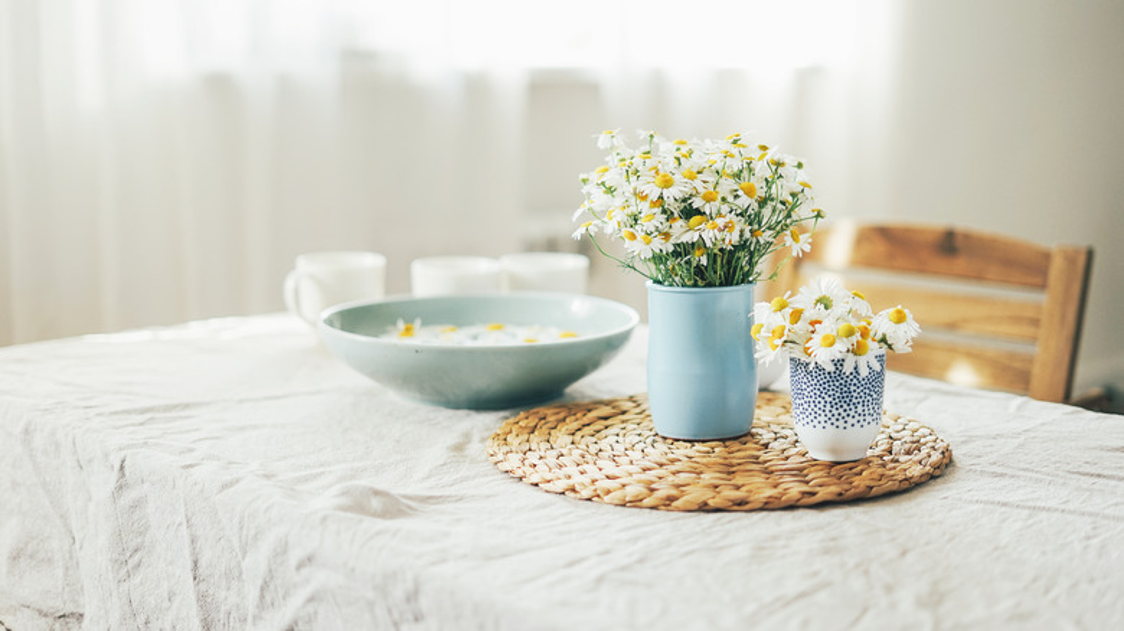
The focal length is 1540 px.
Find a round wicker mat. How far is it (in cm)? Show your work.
Position in the image: (705, 470)
Endpoints: (489, 453), (943, 470)
Apparent size = √((943 − 489)² + (470 − 453)²) = 454 px
Real size ≈ 37.2 cm
Depth = focal length × real size ÷ apparent size = 1540 × 37.2 ÷ 454 = 126.2 cm
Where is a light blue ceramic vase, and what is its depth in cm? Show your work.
Position in the image: (701, 360)
Endpoints: (699, 287), (703, 440)
Apparent size = √((703 − 699)² + (440 − 287)²) = 153 px
Real size ≈ 13.0 cm
Depth = focal length × real size ÷ apparent size = 1540 × 13.0 ÷ 153 = 130.8 cm
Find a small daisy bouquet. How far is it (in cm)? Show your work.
Position in the image: (698, 208)
Endpoints: (585, 202), (822, 216)
Apparent size = √((822 − 585)² + (216 − 202)²) = 237 px
Real size ≈ 19.5 cm
Depth = focal length × real size ÷ apparent size = 1540 × 19.5 ÷ 237 = 126.7 cm
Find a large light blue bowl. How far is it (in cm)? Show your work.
Position in the image: (479, 360)
Endpoints: (329, 349), (626, 340)
Apparent size = √((626 − 329)² + (349 − 340)²) = 297 px
Real size ≈ 27.6 cm
Depth = focal length × real size ÷ apparent size = 1540 × 27.6 ÷ 297 = 143.1 cm
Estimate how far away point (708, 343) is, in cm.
130.6
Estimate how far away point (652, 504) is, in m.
1.18
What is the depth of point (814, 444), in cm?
125.8
